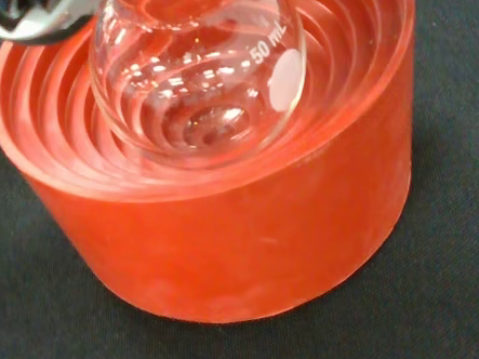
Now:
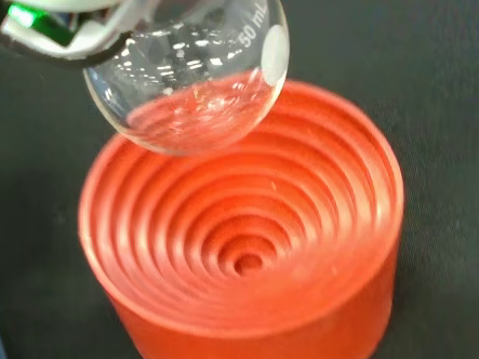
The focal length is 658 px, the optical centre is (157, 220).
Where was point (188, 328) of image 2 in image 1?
[121, 195]
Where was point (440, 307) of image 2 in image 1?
[476, 175]
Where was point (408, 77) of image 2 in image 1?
out of view
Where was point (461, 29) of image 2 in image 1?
out of view
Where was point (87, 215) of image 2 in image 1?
out of view
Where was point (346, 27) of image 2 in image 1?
out of view
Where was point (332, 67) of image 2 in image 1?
out of view
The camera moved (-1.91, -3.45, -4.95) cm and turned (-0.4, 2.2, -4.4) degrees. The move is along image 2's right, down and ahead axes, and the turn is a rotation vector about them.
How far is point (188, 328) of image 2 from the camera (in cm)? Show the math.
In image 1: (121, 195)
Lens distortion: small
Corrected for the turn = (121, 195) rotated by (0.4, -2.2, 4.4) degrees = (98, 187)
Parallax in y = 187 − 328 = -141 px
Pixels from centre = 187 − 220 = -33 px
Depth = (focal length × move down − pixels from centre × move ahead) ÷ parallax = (658 × (-3.45) − (-33) × (-4.95)) ÷ (-141) = (-2270.1 − 163.35) ÷ (-141) = -2433.45 ÷ (-141) = 17.3 cm
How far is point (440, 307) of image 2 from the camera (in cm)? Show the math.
In image 1: (476, 175)
Lens distortion: too large to triangulate
Estimated depth ≈ 21.4 cm
